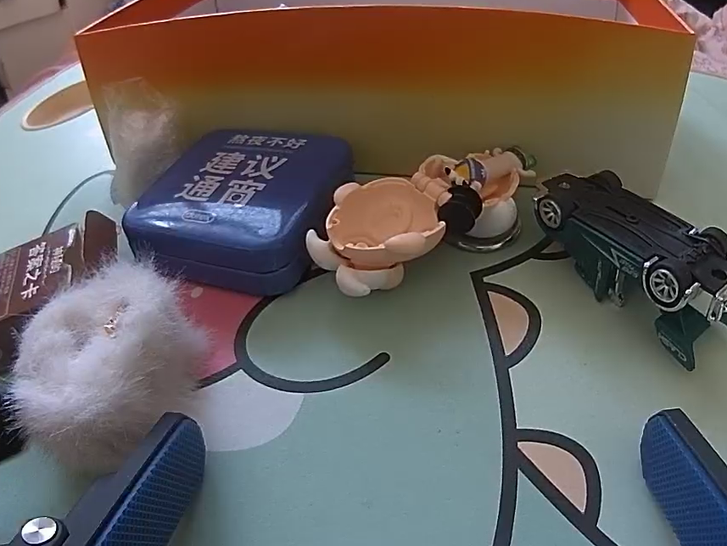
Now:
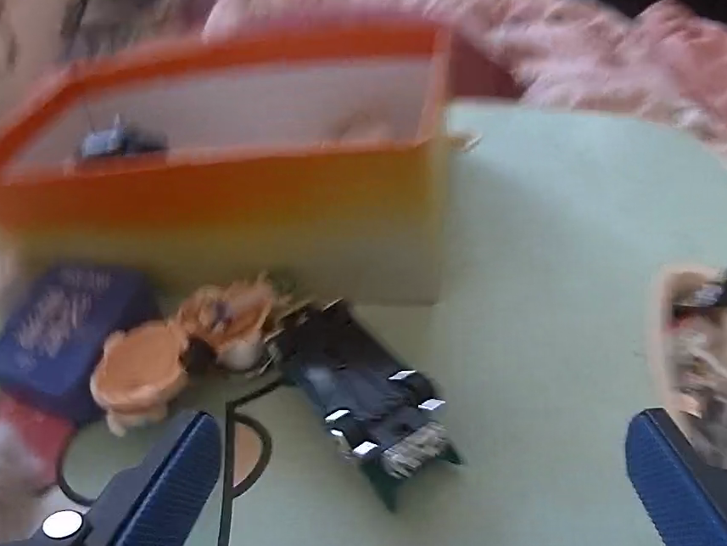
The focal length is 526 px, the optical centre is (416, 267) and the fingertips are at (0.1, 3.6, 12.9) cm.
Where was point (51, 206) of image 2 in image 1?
[221, 63]
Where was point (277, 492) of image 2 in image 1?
[558, 358]
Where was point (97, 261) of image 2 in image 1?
[278, 128]
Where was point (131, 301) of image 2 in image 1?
[339, 164]
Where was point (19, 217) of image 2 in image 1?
[174, 75]
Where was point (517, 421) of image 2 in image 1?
out of view
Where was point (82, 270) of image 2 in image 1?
[260, 135]
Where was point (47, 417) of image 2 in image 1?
[211, 291]
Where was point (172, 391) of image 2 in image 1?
[427, 247]
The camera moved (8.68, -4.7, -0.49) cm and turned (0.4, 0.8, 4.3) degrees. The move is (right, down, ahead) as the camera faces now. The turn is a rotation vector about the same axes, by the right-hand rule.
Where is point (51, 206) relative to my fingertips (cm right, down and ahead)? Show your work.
In image 1: (221, 63)
Lens distortion: too large to triangulate
Depth by eye ~ 19.7 cm
Right of the camera ~ -16.7 cm
Down from the camera ~ -2.8 cm
From the fingertips = (right, down, depth) - fingertips = (-16.7, -2.8, 19.7) - (0.1, 3.6, 12.9) = (-16.8, -6.4, 6.8) cm
Between the fingers? no
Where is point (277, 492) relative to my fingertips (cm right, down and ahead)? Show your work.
In image 1: (558, 358)
Lens distortion: large, but it has little effect on this depth
Corrected for the turn = (558, 358) rotated by (-0.4, -0.8, -4.3) degrees = (557, 351)
Parallax in x = 557 - 277 = 280 px
Pixels from centre = 557 - 416 = 141 px
Depth = (focal length * move right - pixels from centre * move ahead) / parallax = (526 * 8.68 - 141 * (-0.49)) / 280 = (4565.68 - (-69.09)) / 280 = 4634.77 / 280 = 16.6 cm
Right of the camera ~ -4.8 cm
Down from the camera ~ 7.8 cm
From the fingertips = (right, down, depth) - fingertips = (-4.8, 7.8, 16.6) - (0.1, 3.6, 12.9) = (-4.9, 4.2, 3.7) cm
Between the fingers? no
